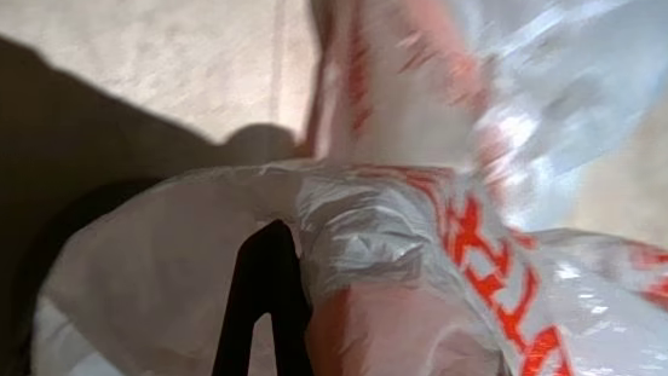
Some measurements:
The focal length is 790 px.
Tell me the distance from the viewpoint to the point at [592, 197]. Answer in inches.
Roughly 29.0 inches
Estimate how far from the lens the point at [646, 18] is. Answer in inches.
Roughly 25.1 inches
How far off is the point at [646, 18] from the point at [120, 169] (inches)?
Roughly 16.1 inches
